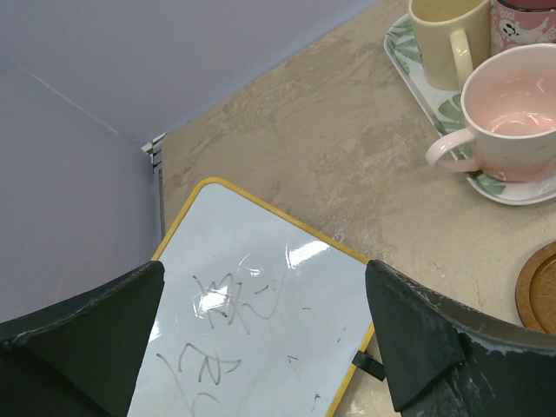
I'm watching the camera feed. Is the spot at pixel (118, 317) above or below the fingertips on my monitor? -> below
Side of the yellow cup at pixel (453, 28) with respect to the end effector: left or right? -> right
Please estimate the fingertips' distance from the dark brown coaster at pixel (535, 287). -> 0.257 m
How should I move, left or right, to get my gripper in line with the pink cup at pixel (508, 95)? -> right
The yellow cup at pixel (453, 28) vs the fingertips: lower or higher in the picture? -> higher
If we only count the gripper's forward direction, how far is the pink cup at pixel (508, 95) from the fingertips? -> 0.207 m
